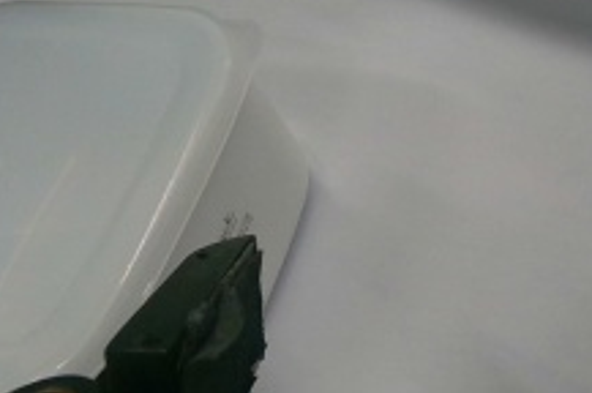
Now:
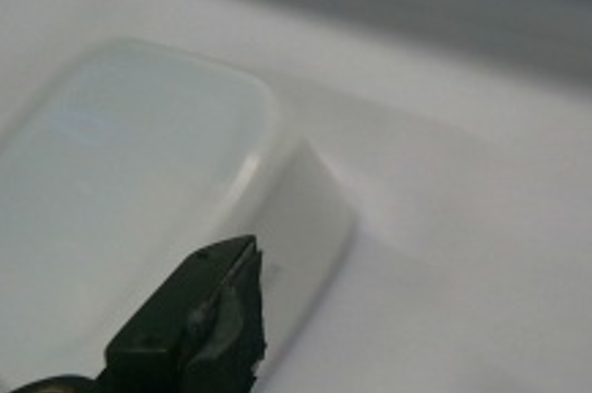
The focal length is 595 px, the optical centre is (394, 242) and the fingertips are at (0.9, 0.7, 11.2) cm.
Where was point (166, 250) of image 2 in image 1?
[114, 221]
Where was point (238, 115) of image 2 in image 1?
[190, 64]
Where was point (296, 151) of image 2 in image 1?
[250, 104]
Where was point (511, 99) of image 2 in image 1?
[494, 53]
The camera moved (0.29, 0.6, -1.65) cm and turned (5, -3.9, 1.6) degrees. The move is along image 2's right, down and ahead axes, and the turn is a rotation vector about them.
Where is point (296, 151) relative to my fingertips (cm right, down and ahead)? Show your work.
Same point in image 1: (250, 104)
Lens distortion: small, but the shift is too small to rely on once the turn is undone
Estimated depth ~ 17.5 cm
Right of the camera = (x - centre x) * depth / focal length = (296 - 394) * 17.5 / 595 = -2.9 cm
Down from the camera = (y - centre y) * depth / focal length = (151 - 242) * 17.5 / 595 = -2.7 cm
Offset = (right, down, depth) - fingertips = (-2.9, -2.7, 17.5) - (0.9, 0.7, 11.2) = (-3.8, -3.4, 6.3) cm
If I closed now, would that point be between the fingertips? no
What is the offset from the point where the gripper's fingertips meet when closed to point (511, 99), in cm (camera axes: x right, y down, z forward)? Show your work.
Same point in image 1: (494, 53)
Lens distortion: small
Corrected for the turn = (494, 53) rotated by (-5, 3.9, -1.6) degrees = (529, 103)
Shift in x = 529 - 511 = 18 px
Pixels from centre = 529 - 394 = 135 px
Depth = (focal length * move right - pixels from centre * move ahead) / shift = (595 * 0.29 - 135 * (-1.65)) / 18 = (172.55 - (-222.75)) / 18 = 395.3 / 18 = 22.0 cm
Right of the camera = (x - centre x) * depth / focal length = (511 - 394) * 22.0 / 595 = 4.3 cm
Down from the camera = (y - centre y) * depth / focal length = (99 - 242) * 22.0 / 595 = -5.3 cm
Offset = (right, down, depth) - fingertips = (4.3, -5.3, 22.0) - (0.9, 0.7, 11.2) = (3.4, -6.0, 10.8) cm
If I closed now, would that point be between the fingertips? no
